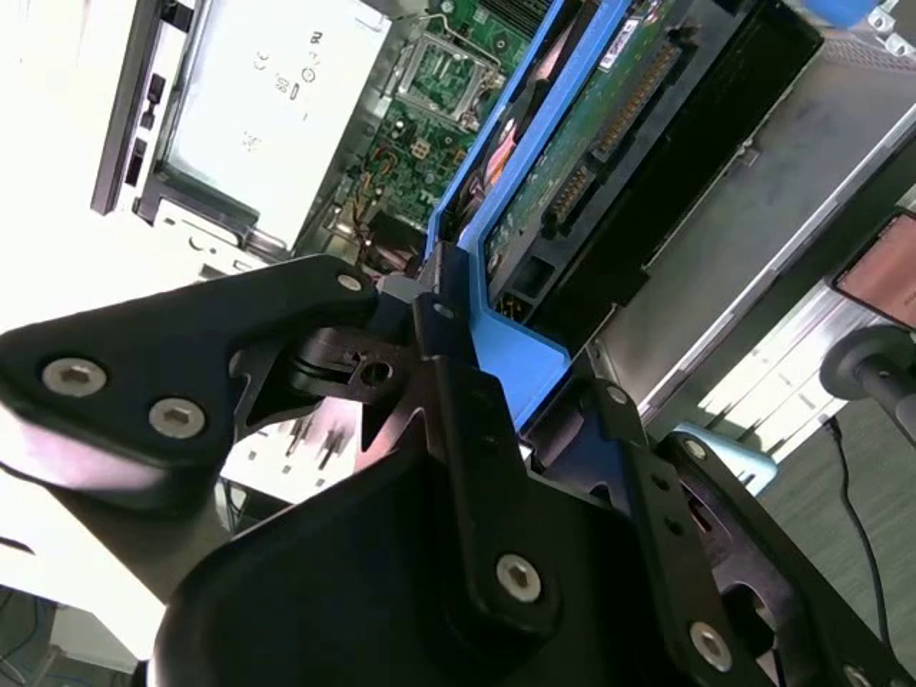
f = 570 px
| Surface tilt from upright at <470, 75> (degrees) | 85 |
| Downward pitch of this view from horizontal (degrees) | 58 |
